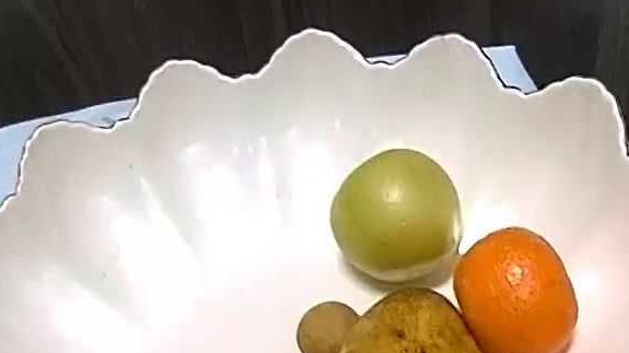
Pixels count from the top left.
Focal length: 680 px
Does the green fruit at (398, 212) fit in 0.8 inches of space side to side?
No.
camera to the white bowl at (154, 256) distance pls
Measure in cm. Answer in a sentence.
The range from the camera to the white bowl at (154, 256) is 27.7 centimeters.
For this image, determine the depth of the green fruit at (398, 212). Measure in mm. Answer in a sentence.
The range from the camera to the green fruit at (398, 212) is 231 millimeters.
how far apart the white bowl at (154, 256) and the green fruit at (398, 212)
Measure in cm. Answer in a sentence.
A string stretched from the white bowl at (154, 256) to the green fruit at (398, 212) would measure 11.3 centimeters.
